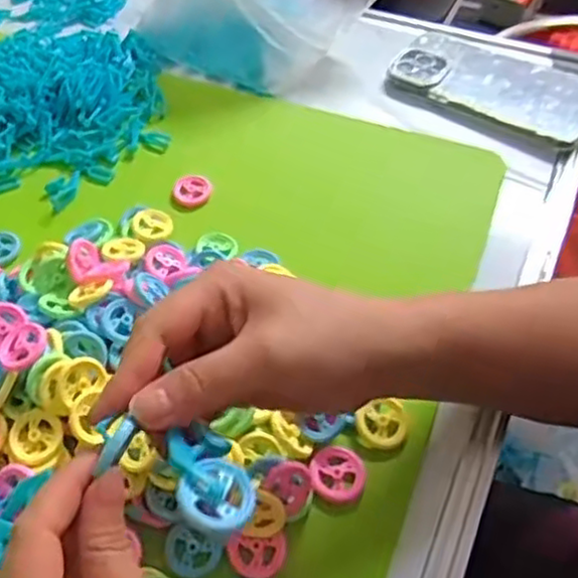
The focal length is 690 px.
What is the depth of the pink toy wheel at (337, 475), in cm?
38.0
